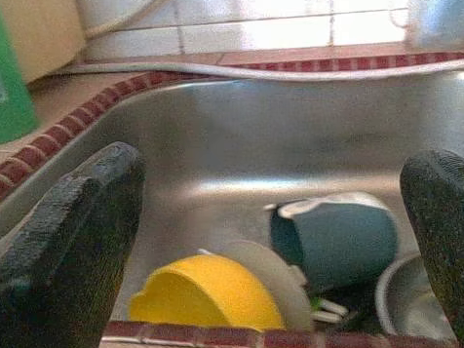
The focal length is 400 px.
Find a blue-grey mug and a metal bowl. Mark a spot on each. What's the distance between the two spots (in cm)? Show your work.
Blue-grey mug: at (337, 238), depth ≈ 29.5 cm
Metal bowl: at (406, 290), depth ≈ 30.7 cm
Offset in the image plane ≈ 7.1 cm
Depth offset = 30.7 - 29.5 = 1.2 cm
Distance = √(offset in the image plane² + depth offset²) = √(7.1² + 1.2²) = 7.2 cm
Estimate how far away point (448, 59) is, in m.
0.387
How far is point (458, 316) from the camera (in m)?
0.077
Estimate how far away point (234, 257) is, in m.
0.261
